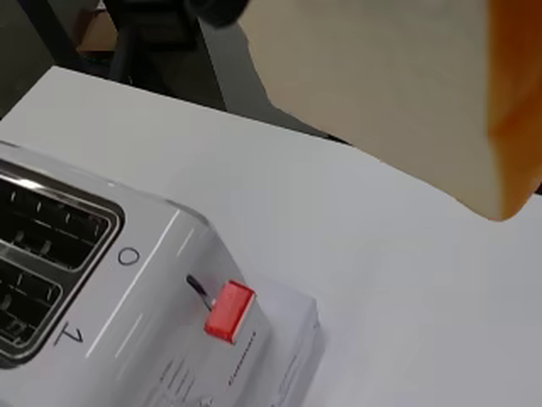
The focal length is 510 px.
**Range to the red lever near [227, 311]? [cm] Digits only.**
32.3

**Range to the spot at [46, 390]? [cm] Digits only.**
26.8

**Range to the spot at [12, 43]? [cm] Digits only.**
214.1

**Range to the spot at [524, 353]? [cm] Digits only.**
46.1

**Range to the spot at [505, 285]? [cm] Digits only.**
49.6

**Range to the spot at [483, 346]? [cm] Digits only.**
47.0

